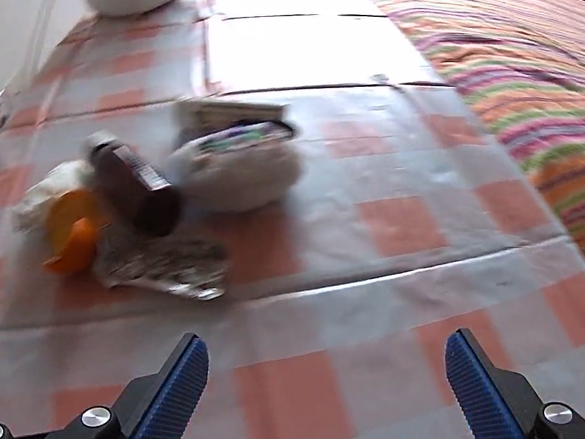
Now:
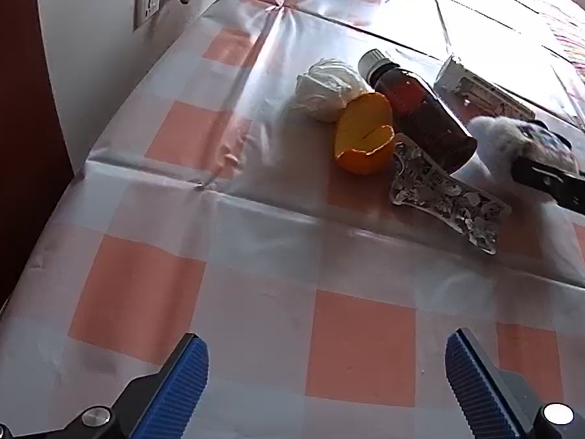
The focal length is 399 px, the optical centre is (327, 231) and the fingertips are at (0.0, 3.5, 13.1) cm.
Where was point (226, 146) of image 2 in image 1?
out of view
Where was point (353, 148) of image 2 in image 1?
[51, 257]
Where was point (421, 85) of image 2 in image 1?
[118, 156]
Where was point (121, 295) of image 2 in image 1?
out of view
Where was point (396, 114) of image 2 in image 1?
[106, 194]
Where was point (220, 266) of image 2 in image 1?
out of view
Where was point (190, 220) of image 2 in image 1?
out of view
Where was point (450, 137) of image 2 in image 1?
[138, 198]
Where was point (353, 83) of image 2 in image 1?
[51, 193]
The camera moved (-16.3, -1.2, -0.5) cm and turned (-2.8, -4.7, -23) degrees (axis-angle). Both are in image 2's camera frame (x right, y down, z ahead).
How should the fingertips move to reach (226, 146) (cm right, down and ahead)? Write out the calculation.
In image 1: out of view, so can't triangulate
Depth by eye ~ 23.5 cm
Right of the camera ~ -6.1 cm
Down from the camera ~ -5.2 cm
Offset = (right, down, depth) - fingertips = (-6.1, -5.2, 23.5) - (0.0, 3.5, 13.1) = (-6.1, -8.7, 10.4) cm
Between the fingers? no
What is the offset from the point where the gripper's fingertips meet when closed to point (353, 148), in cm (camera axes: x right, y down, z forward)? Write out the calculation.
In image 1: (51, 257)
Lens distortion: too large to triangulate
Depth by eye ~ 23.5 cm
Right of the camera = (x - centre x) * depth / focal length = (353 - 327) * 23.5 / 399 = 1.5 cm
Down from the camera = (y - centre y) * depth / focal length = (148 - 231) * 23.5 / 399 = -4.9 cm
Offset = (right, down, depth) - fingertips = (1.5, -4.9, 23.5) - (0.0, 3.5, 13.1) = (1.5, -8.4, 10.4) cm
Between the fingers? no
